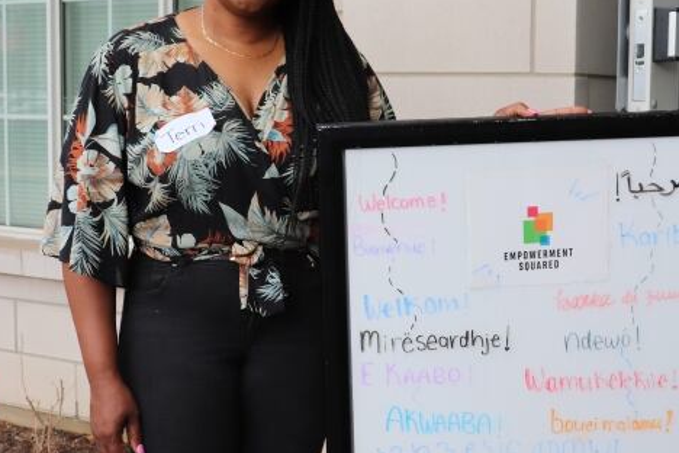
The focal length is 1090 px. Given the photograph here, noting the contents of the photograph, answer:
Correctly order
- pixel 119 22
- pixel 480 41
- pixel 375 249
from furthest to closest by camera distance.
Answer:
pixel 119 22, pixel 480 41, pixel 375 249

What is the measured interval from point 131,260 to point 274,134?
14.1 inches

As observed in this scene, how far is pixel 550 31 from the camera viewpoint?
293 cm

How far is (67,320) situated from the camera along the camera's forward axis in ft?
14.8

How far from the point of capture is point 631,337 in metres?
1.91

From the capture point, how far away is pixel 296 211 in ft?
6.57

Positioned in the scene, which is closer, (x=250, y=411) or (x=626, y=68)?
(x=250, y=411)

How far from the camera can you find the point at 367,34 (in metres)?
3.24

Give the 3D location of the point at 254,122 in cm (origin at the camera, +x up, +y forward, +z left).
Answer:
(19, 199, 15)

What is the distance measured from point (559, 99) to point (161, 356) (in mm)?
1438

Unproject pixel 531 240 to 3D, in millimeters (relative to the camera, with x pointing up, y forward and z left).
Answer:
(-24, 1867, -329)

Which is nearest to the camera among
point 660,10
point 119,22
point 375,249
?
point 375,249

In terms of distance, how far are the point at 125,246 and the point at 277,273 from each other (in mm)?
282

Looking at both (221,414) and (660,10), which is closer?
(221,414)

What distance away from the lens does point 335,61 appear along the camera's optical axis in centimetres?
209

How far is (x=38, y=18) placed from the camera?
4.74 metres

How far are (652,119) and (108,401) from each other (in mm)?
1082

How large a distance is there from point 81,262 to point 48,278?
8.64 feet

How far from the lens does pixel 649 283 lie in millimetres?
1895

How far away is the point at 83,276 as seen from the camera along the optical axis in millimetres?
2000

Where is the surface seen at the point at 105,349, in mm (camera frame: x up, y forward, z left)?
(-223, 2014, 427)

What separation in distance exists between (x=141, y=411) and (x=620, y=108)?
4.40 feet

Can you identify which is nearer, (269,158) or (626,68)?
(269,158)
